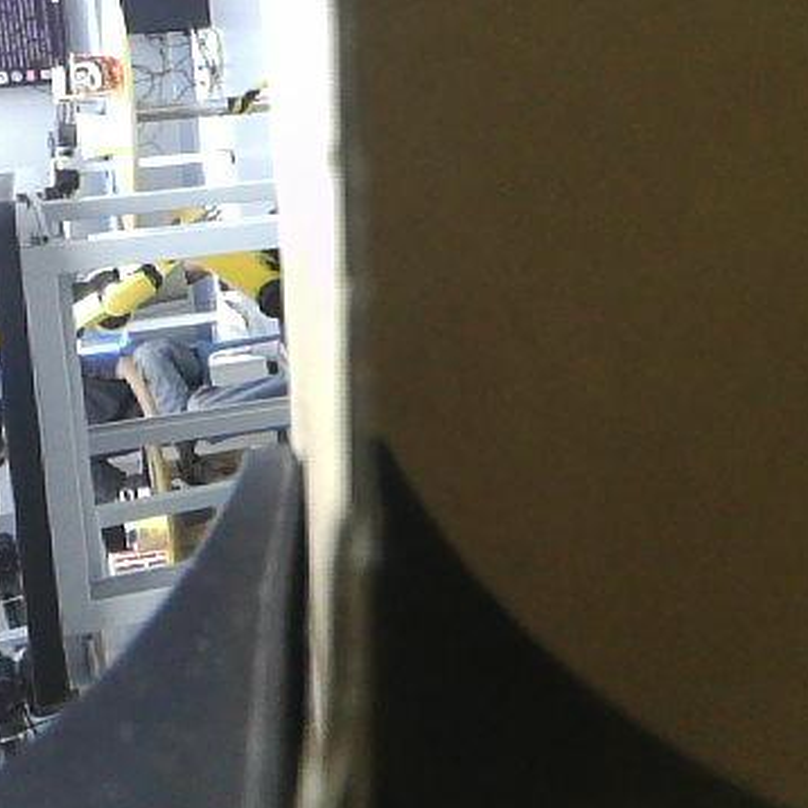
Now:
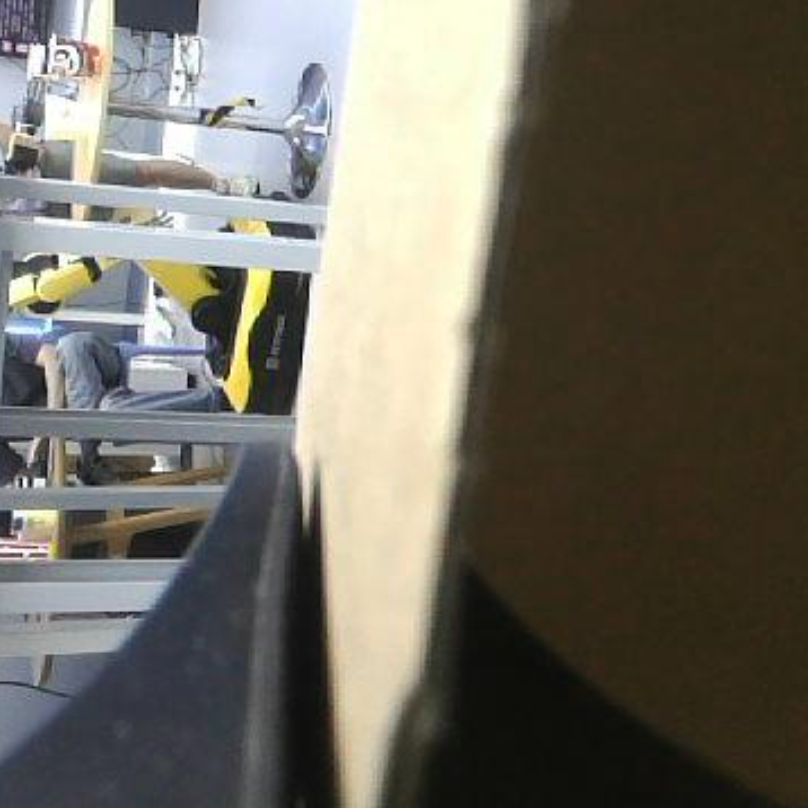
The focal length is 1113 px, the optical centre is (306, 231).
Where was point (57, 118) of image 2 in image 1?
[91, 136]
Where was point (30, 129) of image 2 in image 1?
[67, 152]
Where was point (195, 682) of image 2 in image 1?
on the gripper
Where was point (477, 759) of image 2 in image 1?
on the gripper
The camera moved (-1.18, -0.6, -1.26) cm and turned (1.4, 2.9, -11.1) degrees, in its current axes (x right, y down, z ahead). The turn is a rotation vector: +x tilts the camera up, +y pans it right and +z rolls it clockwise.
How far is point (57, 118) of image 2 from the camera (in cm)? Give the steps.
Match in image 1: (91, 136)
Lens distortion: small
With the camera's turn undone = (91, 136) rotated by (-1.4, -2.9, 11.1) degrees = (53, 117)
Shift in x = 53 - 57 = -4 px, too small to triangulate
Estimated depth ≈ 363.3 cm
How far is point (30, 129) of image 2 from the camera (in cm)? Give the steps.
Match in image 1: (67, 152)
Lens distortion: small
With the camera's turn undone = (67, 152) rotated by (-1.4, -2.9, 11.1) degrees = (26, 128)
Shift in x = 26 - 30 = -4 px, too small to triangulate
Estimated depth ≈ 370.4 cm
